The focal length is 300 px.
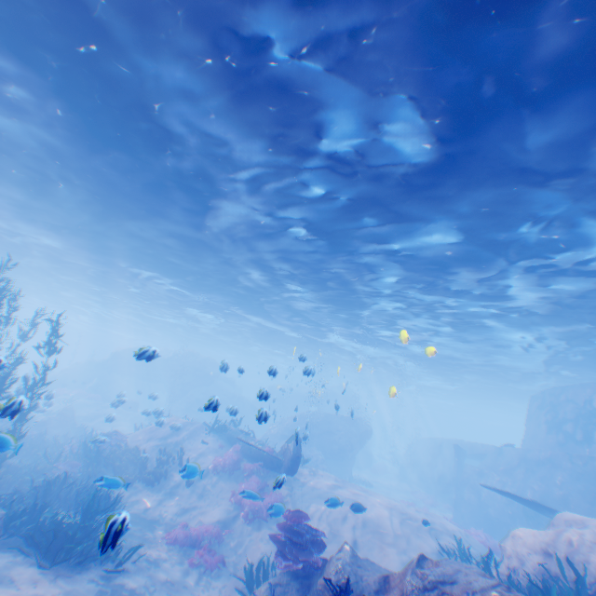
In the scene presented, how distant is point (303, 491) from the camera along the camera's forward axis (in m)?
14.2

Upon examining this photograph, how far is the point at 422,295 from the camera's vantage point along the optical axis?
16656 millimetres

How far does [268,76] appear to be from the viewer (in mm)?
7113

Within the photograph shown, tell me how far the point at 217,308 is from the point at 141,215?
48.0ft

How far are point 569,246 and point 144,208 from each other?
17.2 metres

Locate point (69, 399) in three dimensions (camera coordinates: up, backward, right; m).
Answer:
(-9.89, -28.91, -22.18)

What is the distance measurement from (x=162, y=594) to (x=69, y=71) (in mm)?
14204

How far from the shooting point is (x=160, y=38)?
6.80m

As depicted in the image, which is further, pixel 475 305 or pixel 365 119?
pixel 475 305

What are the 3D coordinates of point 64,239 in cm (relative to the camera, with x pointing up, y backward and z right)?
(383, -1959, -1534)

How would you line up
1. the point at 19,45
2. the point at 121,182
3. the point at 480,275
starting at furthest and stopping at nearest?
the point at 480,275
the point at 121,182
the point at 19,45

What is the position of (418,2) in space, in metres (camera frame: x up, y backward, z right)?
(5.31, -5.36, 2.17)

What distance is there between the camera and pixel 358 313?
2156 centimetres

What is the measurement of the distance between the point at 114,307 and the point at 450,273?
1545 inches

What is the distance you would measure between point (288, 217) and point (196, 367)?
3191 centimetres

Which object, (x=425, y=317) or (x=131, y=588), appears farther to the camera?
(x=425, y=317)

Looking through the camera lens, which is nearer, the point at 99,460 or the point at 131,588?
the point at 131,588

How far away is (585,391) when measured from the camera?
20.3 metres

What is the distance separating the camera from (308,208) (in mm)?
11445

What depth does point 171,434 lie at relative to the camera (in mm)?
18188

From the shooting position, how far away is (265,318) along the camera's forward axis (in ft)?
91.7

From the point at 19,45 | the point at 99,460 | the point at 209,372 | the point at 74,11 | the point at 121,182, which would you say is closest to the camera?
the point at 74,11

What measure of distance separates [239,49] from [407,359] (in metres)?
31.5
